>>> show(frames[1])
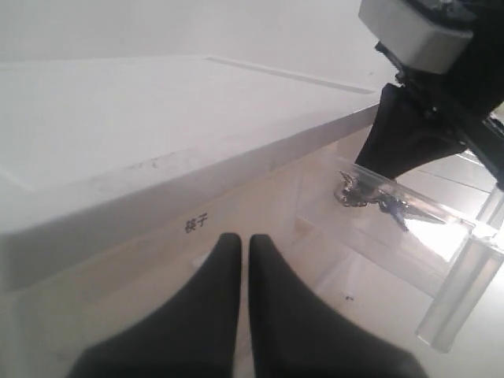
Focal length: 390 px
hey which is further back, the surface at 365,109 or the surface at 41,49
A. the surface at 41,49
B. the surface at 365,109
A

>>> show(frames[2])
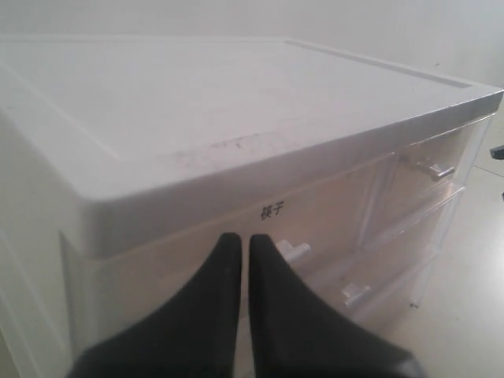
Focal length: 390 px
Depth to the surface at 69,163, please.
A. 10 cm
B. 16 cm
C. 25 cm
A

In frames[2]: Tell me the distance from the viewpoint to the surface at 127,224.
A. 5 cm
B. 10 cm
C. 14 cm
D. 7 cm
B

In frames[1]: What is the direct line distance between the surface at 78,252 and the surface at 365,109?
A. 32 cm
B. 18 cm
B

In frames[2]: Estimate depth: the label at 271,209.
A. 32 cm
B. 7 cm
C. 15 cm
C

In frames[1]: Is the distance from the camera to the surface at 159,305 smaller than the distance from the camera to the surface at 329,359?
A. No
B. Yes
A

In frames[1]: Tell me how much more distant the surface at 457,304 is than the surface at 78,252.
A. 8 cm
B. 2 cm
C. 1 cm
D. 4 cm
A

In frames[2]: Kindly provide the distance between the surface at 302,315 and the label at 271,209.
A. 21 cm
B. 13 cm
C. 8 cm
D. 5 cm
C

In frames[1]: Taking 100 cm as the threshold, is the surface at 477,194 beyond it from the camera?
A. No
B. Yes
A

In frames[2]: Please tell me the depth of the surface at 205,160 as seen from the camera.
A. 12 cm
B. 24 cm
A

